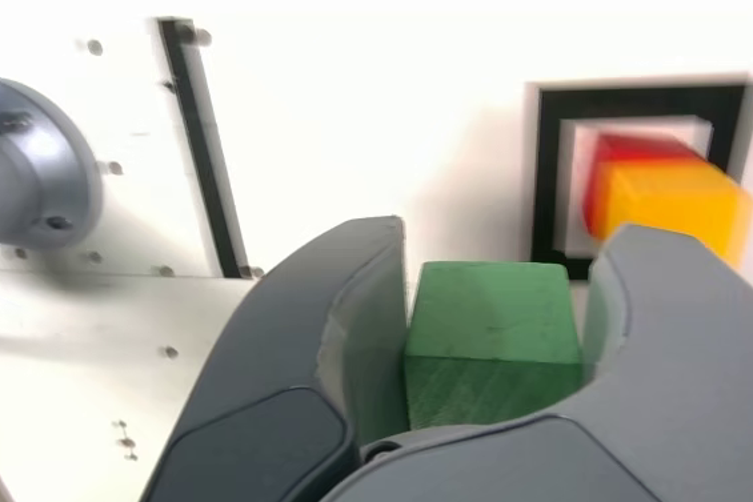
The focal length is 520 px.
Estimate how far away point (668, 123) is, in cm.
24.2
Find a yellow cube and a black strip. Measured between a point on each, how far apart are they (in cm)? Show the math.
Yellow cube: at (695, 201), depth: about 17.4 cm
Black strip: at (176, 29), depth: about 26.3 cm
Offset across the image: about 23.6 cm
Depth offset = 26.3 - 17.4 = 8.9 cm
Distance = sqrt(offset across the image^2 + depth offset^2) = sqrt(23.6^2 + 8.9^2) = 25.2 cm
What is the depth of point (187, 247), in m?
0.324
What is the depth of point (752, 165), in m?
0.244
